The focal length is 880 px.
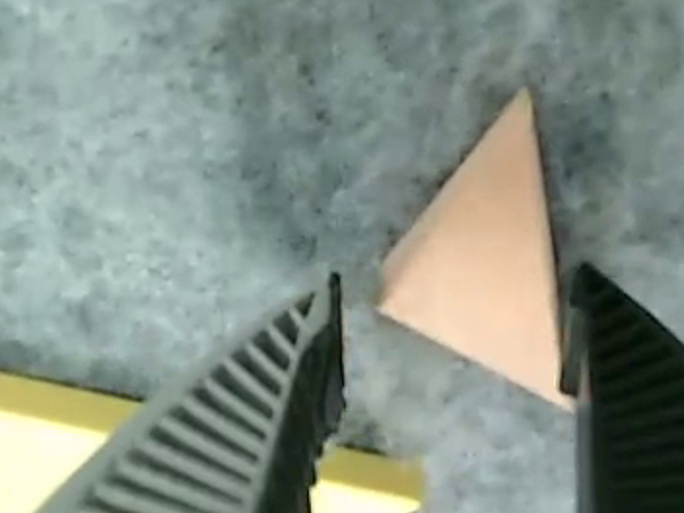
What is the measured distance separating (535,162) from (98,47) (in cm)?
6.6

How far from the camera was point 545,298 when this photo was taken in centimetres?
14.0

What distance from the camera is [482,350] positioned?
5.77 inches

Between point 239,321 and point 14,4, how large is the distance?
2.39 inches

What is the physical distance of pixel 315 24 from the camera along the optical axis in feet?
0.410

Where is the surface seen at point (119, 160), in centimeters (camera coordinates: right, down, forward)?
(-3.4, -1.5, 13.8)

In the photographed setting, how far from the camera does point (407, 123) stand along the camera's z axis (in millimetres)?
133

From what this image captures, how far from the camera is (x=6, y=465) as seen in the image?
0.517 feet

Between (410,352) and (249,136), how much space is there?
4.7 centimetres

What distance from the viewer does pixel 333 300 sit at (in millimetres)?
124

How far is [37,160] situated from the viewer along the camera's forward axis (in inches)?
5.46

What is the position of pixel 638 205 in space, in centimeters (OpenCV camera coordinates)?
(4.8, -0.8, 13.9)

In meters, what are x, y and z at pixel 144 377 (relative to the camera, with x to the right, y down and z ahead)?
(-0.034, 0.021, 0.161)

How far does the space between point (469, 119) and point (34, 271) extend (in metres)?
0.075

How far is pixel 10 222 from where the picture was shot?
0.145 meters

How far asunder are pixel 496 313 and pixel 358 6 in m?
0.054

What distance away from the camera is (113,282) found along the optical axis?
0.150m

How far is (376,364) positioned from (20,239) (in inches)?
2.41
